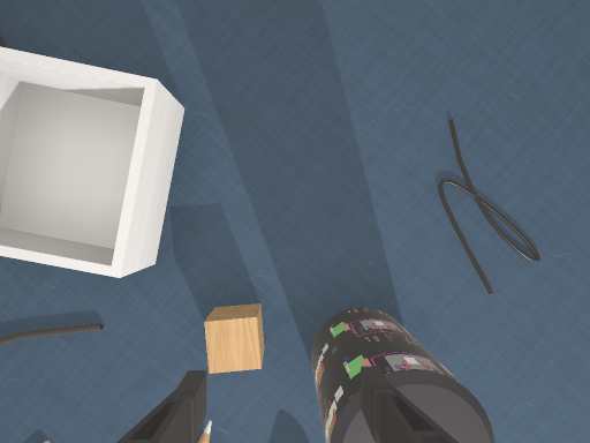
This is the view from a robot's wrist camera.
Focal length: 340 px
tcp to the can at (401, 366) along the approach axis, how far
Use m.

0.011 m

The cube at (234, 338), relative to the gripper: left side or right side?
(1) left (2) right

(1) left

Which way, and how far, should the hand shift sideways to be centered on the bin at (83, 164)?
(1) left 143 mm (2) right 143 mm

(1) left 143 mm

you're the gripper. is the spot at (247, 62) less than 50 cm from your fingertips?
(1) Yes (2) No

(1) Yes

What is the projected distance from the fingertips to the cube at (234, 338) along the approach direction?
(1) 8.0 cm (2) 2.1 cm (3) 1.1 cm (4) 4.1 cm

(1) 8.0 cm

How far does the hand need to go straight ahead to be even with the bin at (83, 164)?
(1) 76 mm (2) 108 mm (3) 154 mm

(2) 108 mm

